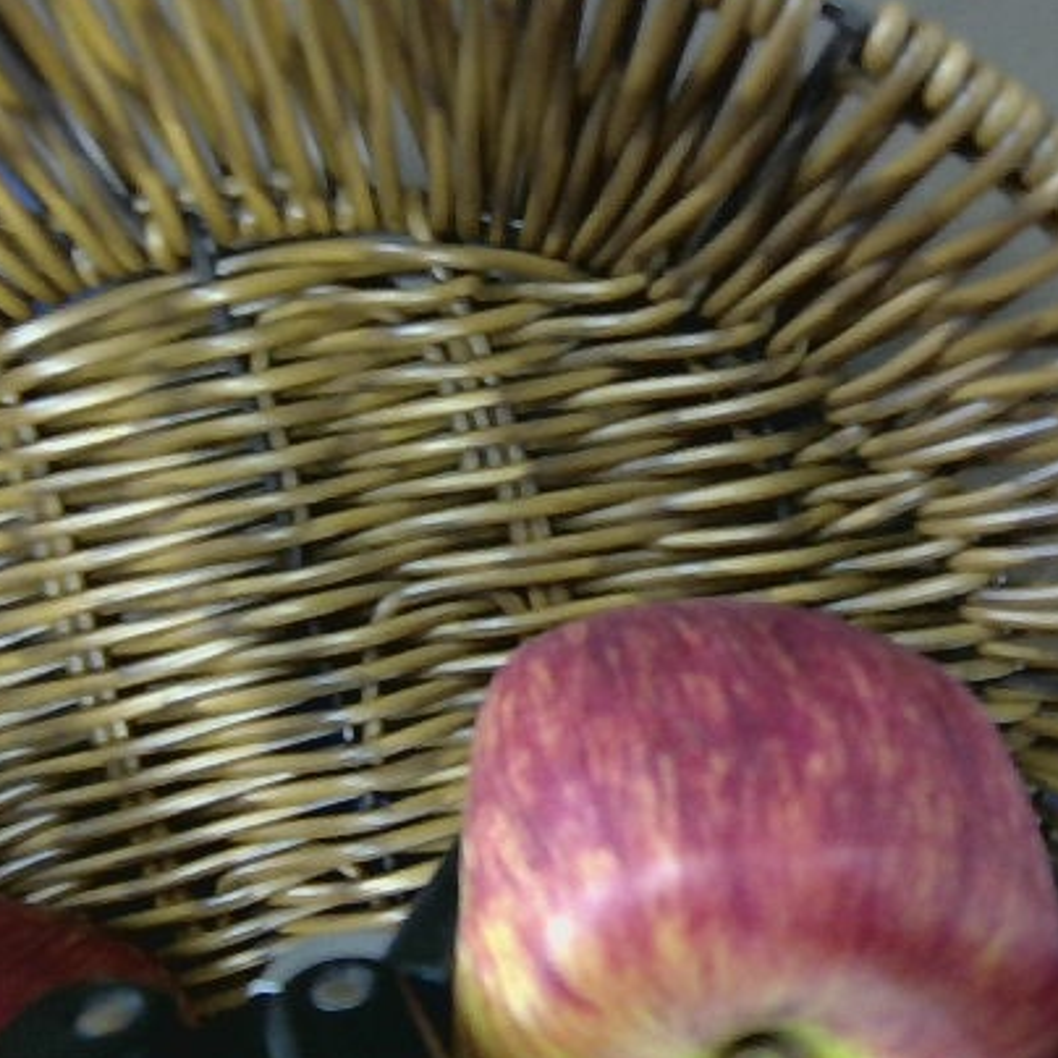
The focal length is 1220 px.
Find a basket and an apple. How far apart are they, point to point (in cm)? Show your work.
Basket: at (333, 271), depth ≈ 16.5 cm
Apple: at (758, 870), depth ≈ 10.3 cm
Gap in the image plane ≈ 7.9 cm
Depth gap = 16.5 − 10.3 = 6.2 cm
Distance = √(gap in the image plane² + depth gap²) = √(7.9² + 6.2²) = 10.0 cm
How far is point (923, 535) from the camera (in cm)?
17.5
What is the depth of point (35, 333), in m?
0.161
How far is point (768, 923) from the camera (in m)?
0.103
